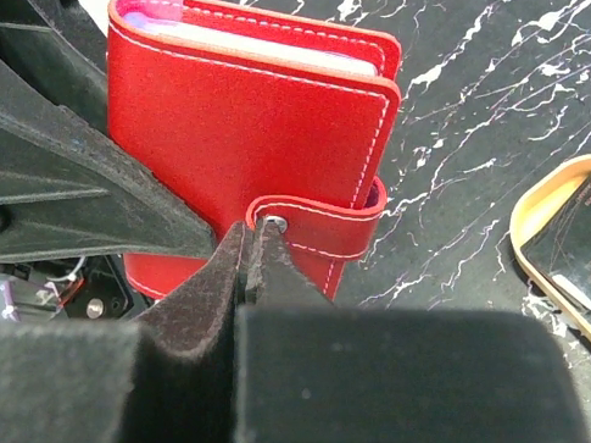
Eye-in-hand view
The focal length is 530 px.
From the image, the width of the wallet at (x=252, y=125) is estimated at 72 millimeters.
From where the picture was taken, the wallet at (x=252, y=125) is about 130 millimeters away.
